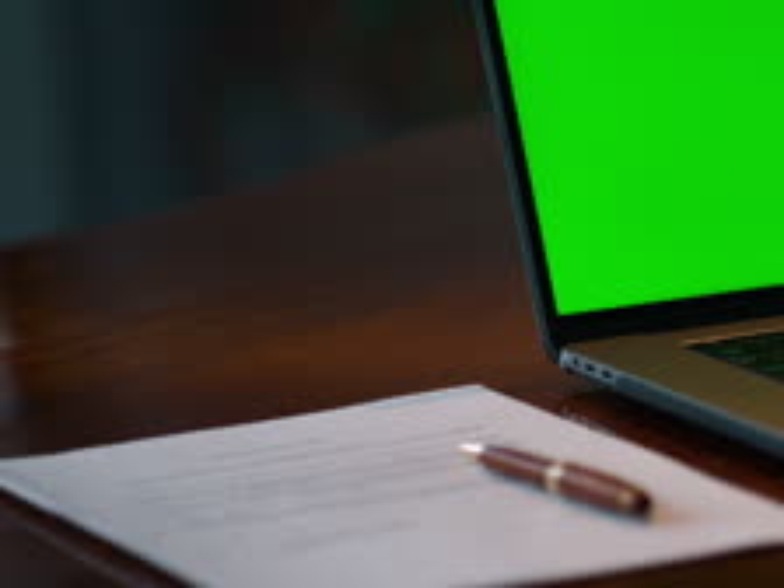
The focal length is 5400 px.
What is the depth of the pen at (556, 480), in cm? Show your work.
Edges: (460, 445), (653, 507)
True size across the view ~ 7.4 cm
Apparent size = sqrt((653 - 460)**2 + (507 - 445)**2) = 203 px
Depth = focal length * true size / apparent size = 5400 * 7.4 / 203 = 196.8 cm
